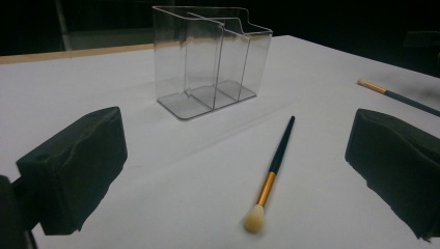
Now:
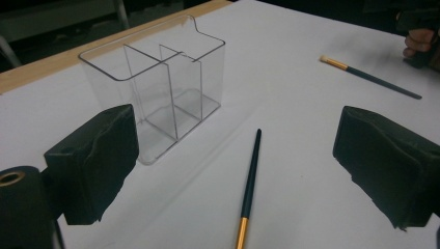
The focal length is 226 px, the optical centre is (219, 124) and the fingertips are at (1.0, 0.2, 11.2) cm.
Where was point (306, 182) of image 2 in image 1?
[338, 163]
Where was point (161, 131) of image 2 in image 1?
[199, 101]
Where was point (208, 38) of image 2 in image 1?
[256, 28]
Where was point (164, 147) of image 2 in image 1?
[200, 111]
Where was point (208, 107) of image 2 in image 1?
[245, 94]
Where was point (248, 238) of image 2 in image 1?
[273, 191]
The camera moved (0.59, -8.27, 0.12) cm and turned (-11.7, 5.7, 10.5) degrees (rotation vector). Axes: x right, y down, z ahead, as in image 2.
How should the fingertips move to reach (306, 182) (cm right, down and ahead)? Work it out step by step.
Match in image 1: (338, 163)
Lens distortion: small
With the camera's turn undone = (338, 163) rotated by (11.7, -5.7, -10.5) degrees = (311, 97)
Disparity in y = 97 - 182 = -85 px
Pixels from centre = 97 - 124 = -27 px
Depth = (focal length * move down - pixels from centre * move ahead) / disparity = (226 * (-8.27) - (-27) * 0.12) / (-85) = (-1869.02 - (-3.24)) / (-85) = -1865.78 / (-85) = 22.0 cm
Right of the camera = (x - centre x) * depth / focal length = (306 - 219) * 22.0 / 226 = 8.5 cm
Down from the camera = (y - centre y) * depth / focal length = (182 - 124) * 22.0 / 226 = 5.6 cm
Offset = (right, down, depth) - fingertips = (8.5, 5.6, 22.0) - (1.0, 0.2, 11.2) = (7.5, 5.4, 10.8) cm
Is that point where the fingertips would close? no
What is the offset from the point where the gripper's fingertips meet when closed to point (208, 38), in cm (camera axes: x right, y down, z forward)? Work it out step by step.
Match in image 1: (256, 28)
Lens distortion: small
With the camera's turn undone = (256, 28) rotated by (11.7, -5.7, -10.5) degrees = (212, -35)
Disparity in y = -35 - 38 = -73 px
Pixels from centre = -35 - 124 = -159 px
Depth = (focal length * move down - pixels from centre * move ahead) / disparity = (226 * (-8.27) - (-159) * 0.12) / (-73) = (-1869.02 - (-19.08)) / (-73) = -1849.94 / (-73) = 25.3 cm
Right of the camera = (x - centre x) * depth / focal length = (208 - 219) * 25.3 / 226 = -1.2 cm
Down from the camera = (y - centre y) * depth / focal length = (38 - 124) * 25.3 / 226 = -9.6 cm
Offset = (right, down, depth) - fingertips = (-1.2, -9.6, 25.3) - (1.0, 0.2, 11.2) = (-2.2, -9.8, 14.1) cm
Is that point where the fingertips would close? no
